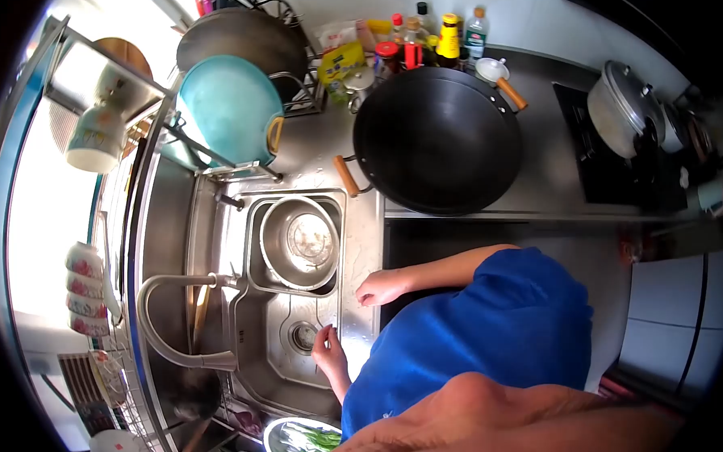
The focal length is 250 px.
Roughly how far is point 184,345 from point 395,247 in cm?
72.4

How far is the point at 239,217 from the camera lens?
75.0cm

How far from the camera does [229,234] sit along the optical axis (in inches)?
29.33

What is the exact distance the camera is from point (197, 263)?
0.66m

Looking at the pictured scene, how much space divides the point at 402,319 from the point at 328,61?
65.0 centimetres

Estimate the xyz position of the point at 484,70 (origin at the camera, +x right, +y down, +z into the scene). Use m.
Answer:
(0.355, -0.446, 0.549)

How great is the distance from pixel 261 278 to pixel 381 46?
80.9cm

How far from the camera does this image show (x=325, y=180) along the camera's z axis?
0.68 meters

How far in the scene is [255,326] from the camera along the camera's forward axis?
2.597 feet

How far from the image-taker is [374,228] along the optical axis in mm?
636

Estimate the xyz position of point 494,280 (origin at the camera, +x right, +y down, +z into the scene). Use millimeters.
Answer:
(151, 65, 251)

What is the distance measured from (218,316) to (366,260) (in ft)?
1.74

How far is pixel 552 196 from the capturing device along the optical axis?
2.152 feet

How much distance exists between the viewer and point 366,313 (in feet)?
2.00

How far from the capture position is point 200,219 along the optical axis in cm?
67.3

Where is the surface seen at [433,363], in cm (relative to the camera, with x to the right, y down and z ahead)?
(7.3, 14.4, 22.3)
